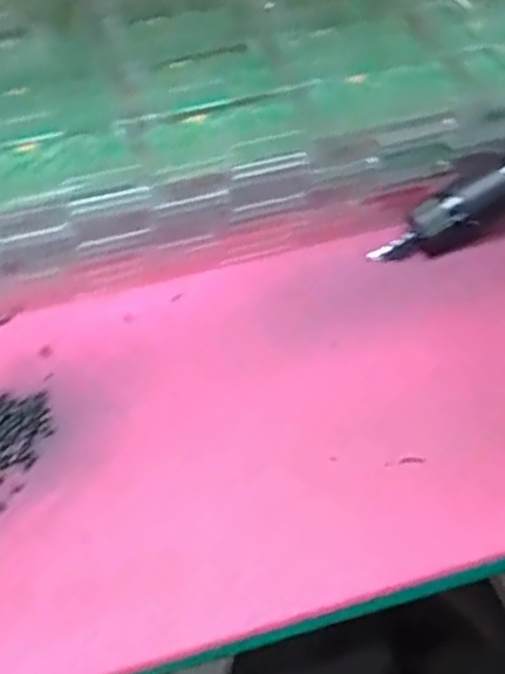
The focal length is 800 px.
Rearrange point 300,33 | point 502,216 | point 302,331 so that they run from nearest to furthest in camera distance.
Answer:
1. point 302,331
2. point 502,216
3. point 300,33

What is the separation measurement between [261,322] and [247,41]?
24.2 centimetres

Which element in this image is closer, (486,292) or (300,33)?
(486,292)

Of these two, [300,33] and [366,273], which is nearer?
[366,273]

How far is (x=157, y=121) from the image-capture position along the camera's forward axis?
55.5cm

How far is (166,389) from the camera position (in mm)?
472

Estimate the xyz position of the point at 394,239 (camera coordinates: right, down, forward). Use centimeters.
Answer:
(9.2, -6.2, 53.4)

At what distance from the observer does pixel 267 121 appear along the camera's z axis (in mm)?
548

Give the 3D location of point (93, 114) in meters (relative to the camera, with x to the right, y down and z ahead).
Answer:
(-0.109, -0.149, 0.564)

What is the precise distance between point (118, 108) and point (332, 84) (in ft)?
0.481

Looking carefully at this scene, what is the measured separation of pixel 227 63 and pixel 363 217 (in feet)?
0.514

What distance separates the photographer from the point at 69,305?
0.506 m

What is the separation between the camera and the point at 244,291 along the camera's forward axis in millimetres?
511

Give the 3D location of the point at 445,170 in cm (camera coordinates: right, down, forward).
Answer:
(12.6, -10.7, 54.1)

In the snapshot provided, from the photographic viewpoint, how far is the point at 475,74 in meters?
0.583

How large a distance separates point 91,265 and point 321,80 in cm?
20.4

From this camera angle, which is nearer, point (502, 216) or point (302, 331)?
point (302, 331)

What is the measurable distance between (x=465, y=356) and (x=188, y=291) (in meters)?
0.176

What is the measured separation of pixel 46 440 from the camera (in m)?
0.444

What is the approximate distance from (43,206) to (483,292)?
10.80 inches

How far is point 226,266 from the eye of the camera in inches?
20.87

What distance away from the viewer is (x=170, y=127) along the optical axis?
0.550 metres

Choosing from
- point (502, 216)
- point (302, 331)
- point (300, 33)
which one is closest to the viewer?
point (302, 331)
